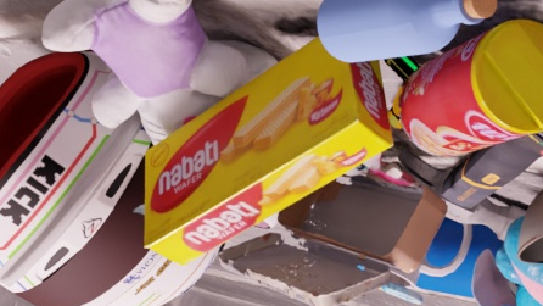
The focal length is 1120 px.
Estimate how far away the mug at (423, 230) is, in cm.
107.9
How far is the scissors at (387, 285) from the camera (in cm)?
108.7
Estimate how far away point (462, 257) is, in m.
1.09
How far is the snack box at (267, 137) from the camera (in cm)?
78.9
